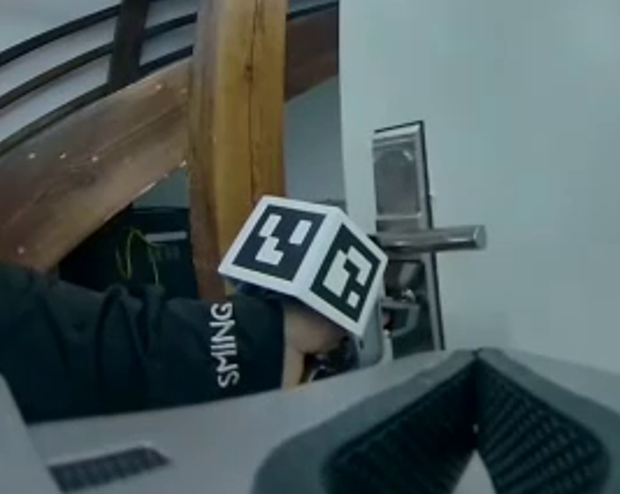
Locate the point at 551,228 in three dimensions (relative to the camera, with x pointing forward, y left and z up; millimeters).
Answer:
(251, -201, 9)

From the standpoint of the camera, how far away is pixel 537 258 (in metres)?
0.266

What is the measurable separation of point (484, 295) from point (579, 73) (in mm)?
231

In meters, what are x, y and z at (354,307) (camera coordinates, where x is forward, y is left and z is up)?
(0.248, -0.028, -0.041)

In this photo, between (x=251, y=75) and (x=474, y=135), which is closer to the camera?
(x=474, y=135)

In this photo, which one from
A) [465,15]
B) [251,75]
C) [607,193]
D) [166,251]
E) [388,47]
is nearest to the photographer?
[607,193]

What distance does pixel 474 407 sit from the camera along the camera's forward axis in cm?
10.4

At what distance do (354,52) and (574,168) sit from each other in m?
0.300

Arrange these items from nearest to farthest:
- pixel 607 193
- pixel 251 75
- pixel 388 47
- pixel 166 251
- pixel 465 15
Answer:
pixel 607 193 → pixel 465 15 → pixel 388 47 → pixel 251 75 → pixel 166 251

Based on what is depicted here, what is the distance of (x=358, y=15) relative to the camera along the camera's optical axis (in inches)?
15.18

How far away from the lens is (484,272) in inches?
12.20

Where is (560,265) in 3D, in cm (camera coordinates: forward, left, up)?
(25.1, -20.8, -2.5)

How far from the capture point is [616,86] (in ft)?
0.604

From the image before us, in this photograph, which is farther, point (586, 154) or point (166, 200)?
point (166, 200)

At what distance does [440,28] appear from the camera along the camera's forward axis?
30.4cm

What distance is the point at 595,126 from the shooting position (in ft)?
0.672

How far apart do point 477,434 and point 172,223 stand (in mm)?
1166

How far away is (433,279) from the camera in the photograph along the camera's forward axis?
34.8 centimetres

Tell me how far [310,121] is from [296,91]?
118.6cm

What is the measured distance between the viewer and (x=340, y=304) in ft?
0.787

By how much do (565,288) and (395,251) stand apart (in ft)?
0.519

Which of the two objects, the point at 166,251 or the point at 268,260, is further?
the point at 166,251

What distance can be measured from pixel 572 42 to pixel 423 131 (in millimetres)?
173
